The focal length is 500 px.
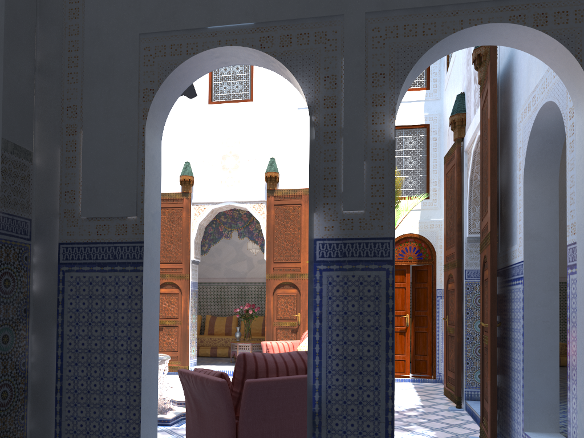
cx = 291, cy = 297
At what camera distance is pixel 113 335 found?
2119 mm

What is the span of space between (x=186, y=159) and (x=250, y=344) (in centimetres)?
282

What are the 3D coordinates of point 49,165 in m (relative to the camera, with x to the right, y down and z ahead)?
(-1.07, -0.59, 2.21)

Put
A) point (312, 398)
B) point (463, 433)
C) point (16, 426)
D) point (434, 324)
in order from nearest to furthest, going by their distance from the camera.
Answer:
point (312, 398), point (16, 426), point (463, 433), point (434, 324)

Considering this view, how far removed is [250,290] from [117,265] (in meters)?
7.05

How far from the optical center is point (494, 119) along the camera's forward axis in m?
3.02

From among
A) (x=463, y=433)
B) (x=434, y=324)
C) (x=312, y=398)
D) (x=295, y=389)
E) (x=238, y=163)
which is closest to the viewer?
(x=312, y=398)

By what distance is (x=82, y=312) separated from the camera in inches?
84.4

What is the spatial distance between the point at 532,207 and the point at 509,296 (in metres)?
0.57

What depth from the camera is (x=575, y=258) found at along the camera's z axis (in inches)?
79.1

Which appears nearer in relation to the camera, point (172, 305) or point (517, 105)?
point (517, 105)

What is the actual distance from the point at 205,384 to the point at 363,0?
197 centimetres

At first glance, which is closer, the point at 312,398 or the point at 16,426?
the point at 312,398

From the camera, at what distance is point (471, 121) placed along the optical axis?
435cm

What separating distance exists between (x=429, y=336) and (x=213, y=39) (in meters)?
5.06

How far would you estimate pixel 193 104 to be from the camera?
7.00 metres

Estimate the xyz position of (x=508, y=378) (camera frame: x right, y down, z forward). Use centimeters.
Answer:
(132, 49, 305)

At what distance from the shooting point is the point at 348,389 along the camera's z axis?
1940 mm

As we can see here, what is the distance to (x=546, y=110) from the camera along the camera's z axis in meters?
2.48

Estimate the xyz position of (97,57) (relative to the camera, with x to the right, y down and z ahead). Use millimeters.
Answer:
(-841, -1037, 2157)

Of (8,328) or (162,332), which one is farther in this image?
(162,332)

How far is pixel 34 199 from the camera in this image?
7.27 feet

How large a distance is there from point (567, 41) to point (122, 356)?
2115 millimetres
